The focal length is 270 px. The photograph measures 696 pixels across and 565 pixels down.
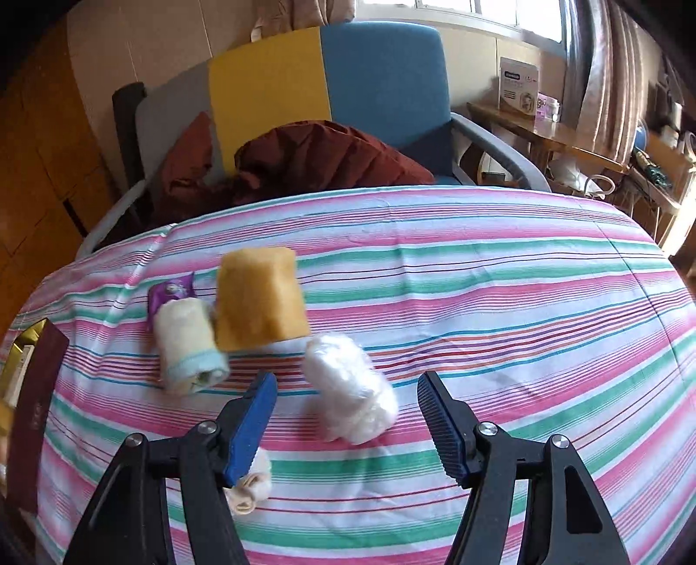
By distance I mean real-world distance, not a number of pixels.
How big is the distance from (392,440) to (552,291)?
0.635ft

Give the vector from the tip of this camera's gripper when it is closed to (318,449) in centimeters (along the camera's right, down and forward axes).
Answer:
(-1.8, 5.0, 1.2)

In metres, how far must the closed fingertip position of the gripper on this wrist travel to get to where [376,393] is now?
0.02

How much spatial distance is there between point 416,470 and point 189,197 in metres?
0.68

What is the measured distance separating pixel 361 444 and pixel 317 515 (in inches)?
2.01

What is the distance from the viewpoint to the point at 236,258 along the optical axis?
17.0 centimetres

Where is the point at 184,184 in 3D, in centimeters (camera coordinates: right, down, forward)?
(-41.4, -30.4, 54.4)

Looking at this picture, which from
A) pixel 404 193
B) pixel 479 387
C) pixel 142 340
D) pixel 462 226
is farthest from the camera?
pixel 404 193

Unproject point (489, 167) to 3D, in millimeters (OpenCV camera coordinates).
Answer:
(709, -678, 1063)

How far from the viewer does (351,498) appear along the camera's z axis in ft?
0.39

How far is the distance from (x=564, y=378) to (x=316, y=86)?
33.86 inches

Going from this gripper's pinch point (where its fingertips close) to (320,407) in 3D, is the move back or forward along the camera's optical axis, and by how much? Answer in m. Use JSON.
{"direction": "forward", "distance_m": 0.030}

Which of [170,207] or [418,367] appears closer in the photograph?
[418,367]

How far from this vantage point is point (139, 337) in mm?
205

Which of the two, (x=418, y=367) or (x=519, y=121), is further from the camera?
(x=519, y=121)

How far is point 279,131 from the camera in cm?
40.4

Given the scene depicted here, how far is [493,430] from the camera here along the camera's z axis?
0.219 feet

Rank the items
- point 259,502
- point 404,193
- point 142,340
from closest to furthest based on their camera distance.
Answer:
1. point 259,502
2. point 142,340
3. point 404,193

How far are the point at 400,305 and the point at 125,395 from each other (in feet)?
0.83

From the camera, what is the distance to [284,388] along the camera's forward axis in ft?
0.56

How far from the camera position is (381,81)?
578 mm

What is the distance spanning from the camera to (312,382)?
5.64 inches

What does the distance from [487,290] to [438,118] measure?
2.398 ft

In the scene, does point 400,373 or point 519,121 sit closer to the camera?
point 400,373

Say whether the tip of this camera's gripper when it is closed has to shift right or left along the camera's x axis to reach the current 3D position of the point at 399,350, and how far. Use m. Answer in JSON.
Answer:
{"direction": "right", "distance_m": 0.036}

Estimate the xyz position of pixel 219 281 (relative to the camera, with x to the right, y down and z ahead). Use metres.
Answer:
(-0.087, -0.015, 0.170)

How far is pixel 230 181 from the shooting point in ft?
1.87
